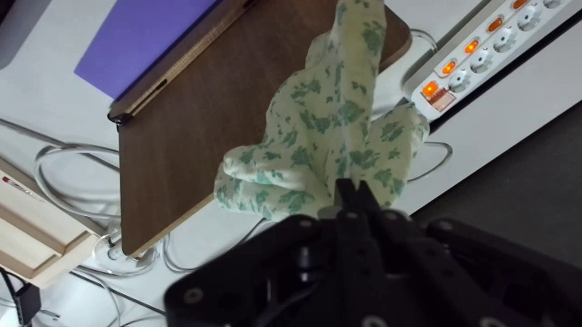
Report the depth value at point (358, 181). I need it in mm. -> 162 mm
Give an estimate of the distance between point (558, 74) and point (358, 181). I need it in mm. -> 667 mm
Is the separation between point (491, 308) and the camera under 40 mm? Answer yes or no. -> no
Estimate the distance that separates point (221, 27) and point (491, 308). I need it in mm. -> 470 mm
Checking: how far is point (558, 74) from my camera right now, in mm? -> 615 mm
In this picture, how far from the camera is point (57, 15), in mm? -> 474 mm
